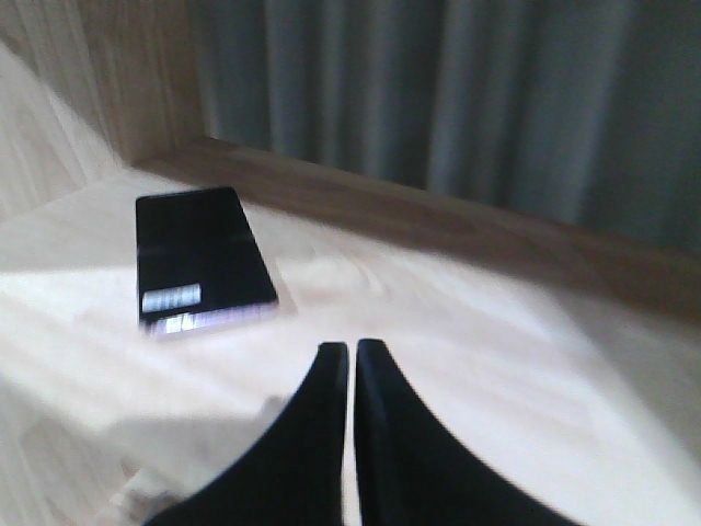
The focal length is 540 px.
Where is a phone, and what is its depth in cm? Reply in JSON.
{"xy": [199, 260], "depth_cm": 36.2}
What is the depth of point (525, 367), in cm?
29.0
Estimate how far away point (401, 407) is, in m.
0.088
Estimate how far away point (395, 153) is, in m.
0.502
